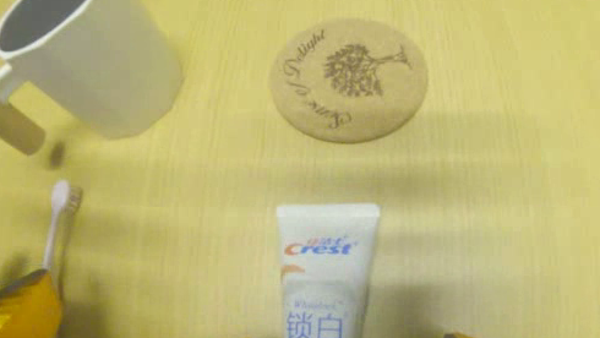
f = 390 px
**Question:** Need the farther of the cup @ (81, 45) and the round cork coaster @ (348, 76) from the camera.
**Answer:** round cork coaster

**Question:** Would you mind estimating how wide the round cork coaster @ (348, 76) is in centimetres? Just the number.
**Answer:** 9.5

